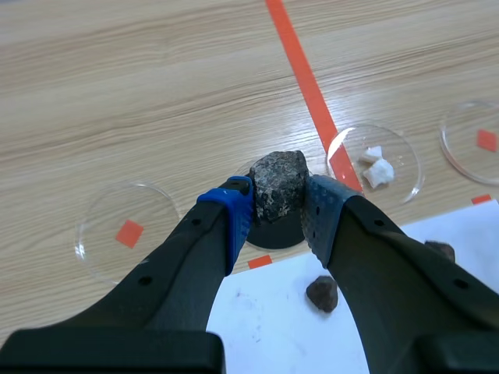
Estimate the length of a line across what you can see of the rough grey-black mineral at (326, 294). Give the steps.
Physical span: about 2.3 cm
Endpoints: (314, 282), (336, 305)
Span in pixels = sqrt((336 - 314)^2 + (305 - 282)^2) = 32 px
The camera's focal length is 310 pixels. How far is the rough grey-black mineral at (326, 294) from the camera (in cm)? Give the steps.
Depth = focal length * physical span / span in pixels = 310 * 2.3 / 32 = 22.3 cm
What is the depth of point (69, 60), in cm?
33.0
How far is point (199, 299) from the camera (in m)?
0.10
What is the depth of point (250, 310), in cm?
23.9
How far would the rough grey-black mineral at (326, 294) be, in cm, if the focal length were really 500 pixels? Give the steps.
Depth = focal length * physical span / span in pixels = 500 * 2.3 / 32 = 35.9 cm
